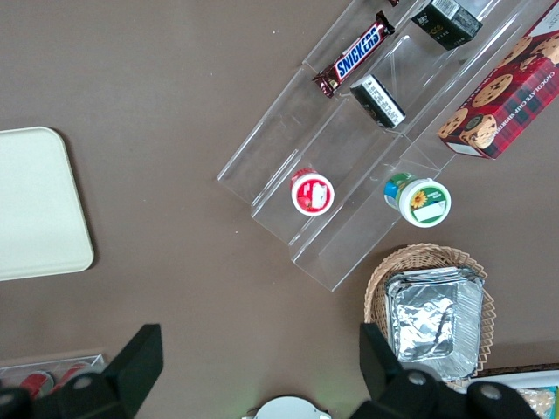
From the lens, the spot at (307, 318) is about 658 mm away.
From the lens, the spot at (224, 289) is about 635 mm away.
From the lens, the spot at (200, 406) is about 696 mm away.
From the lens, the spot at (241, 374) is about 681 mm away.
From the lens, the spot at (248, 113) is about 560 mm away.
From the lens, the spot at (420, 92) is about 554 mm away.
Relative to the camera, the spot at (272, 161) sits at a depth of 581 mm.
